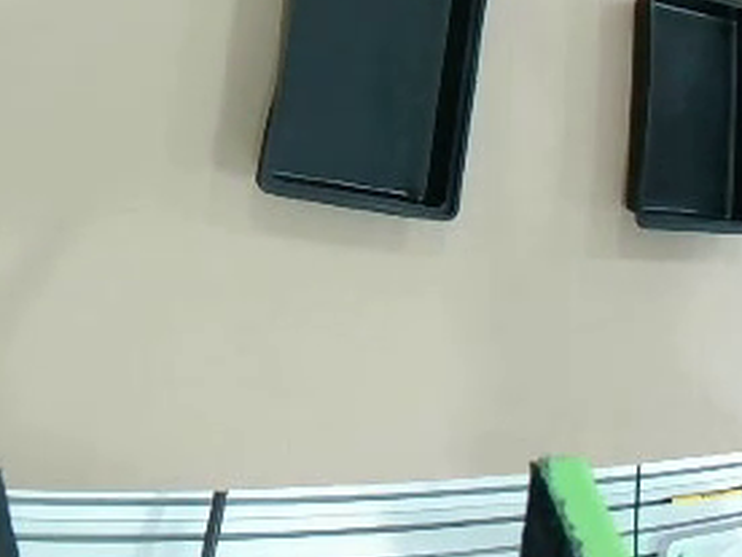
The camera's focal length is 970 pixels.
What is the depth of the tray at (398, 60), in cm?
64.8
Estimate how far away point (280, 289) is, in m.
0.61
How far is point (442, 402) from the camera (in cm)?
65.3
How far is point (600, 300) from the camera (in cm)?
69.9
